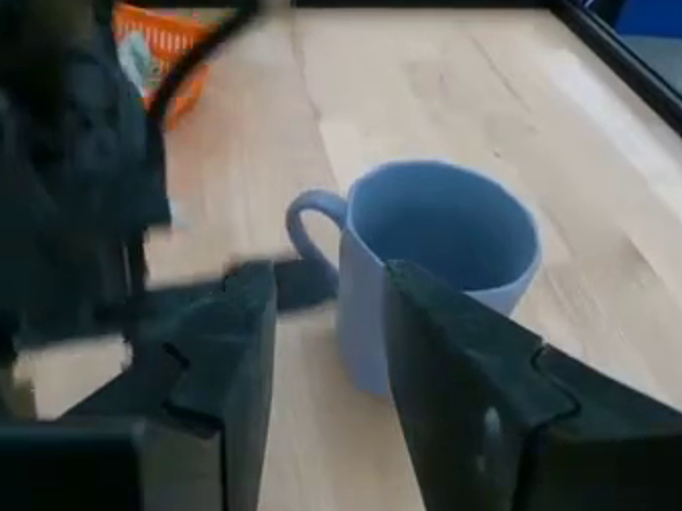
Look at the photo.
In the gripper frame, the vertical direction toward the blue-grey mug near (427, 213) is down.
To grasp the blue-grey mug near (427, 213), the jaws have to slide right.
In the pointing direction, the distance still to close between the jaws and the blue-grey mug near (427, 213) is 210 millimetres.
